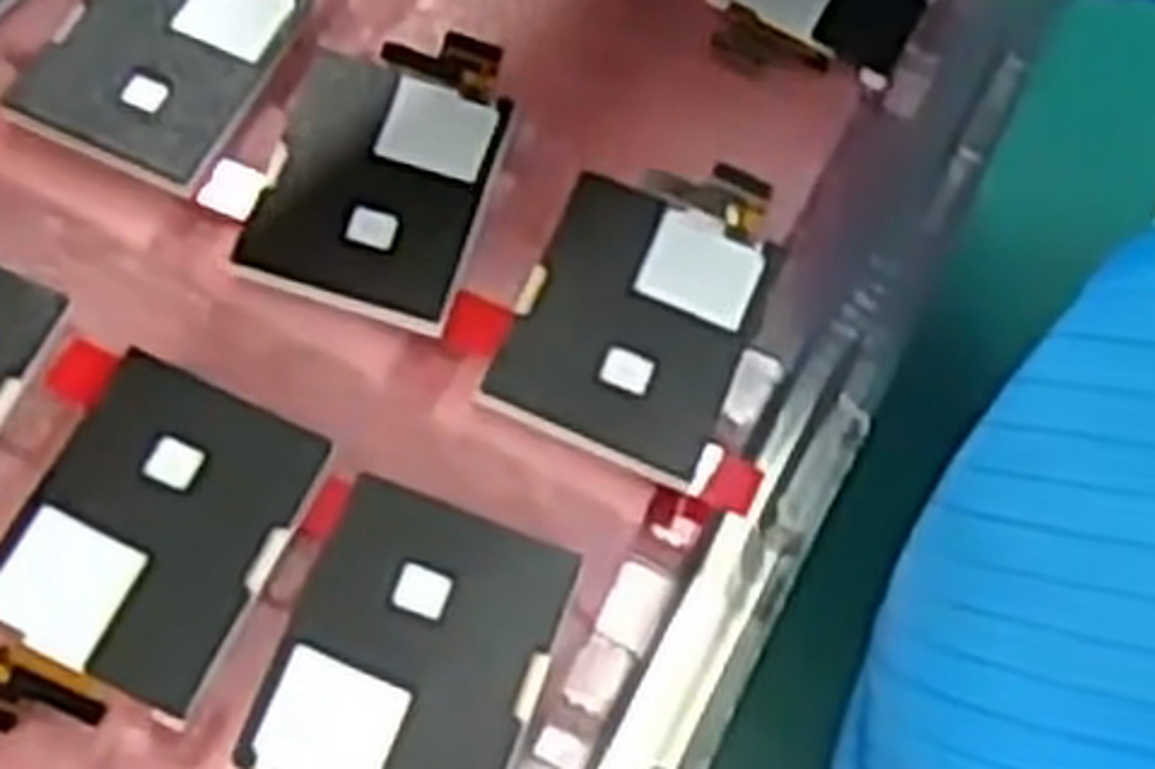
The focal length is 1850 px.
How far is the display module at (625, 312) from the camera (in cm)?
29.2
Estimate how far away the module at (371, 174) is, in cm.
30.2
